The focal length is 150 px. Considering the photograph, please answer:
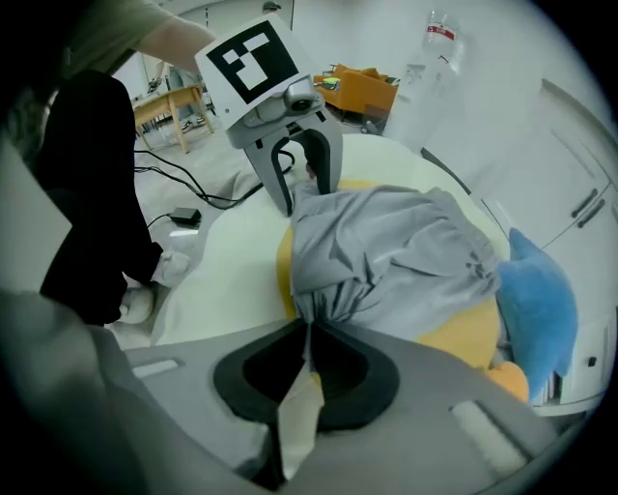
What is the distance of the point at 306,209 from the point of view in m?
0.171

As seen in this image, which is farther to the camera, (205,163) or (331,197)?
(205,163)

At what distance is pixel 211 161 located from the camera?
66.0 cm

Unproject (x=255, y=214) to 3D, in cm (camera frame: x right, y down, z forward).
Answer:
(-8.2, -5.2, 21.0)

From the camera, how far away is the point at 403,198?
0.163 m

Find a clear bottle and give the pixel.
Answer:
(439,39)

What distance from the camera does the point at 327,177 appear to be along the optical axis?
0.559 feet

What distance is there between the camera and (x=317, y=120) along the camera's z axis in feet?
0.415

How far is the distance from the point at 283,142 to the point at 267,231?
0.110 m

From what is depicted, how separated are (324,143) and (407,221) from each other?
132mm

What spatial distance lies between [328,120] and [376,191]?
10.3cm

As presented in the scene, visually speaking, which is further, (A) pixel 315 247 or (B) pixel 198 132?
(B) pixel 198 132

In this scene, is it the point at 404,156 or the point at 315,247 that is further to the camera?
the point at 404,156

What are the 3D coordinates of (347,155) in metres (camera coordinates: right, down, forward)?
(0.080, -0.201, 0.277)

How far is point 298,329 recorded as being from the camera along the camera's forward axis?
0.094 meters

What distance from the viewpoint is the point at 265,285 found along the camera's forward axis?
0.150m

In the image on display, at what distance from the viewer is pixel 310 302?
0.411 feet

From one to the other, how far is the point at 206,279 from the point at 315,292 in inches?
5.38
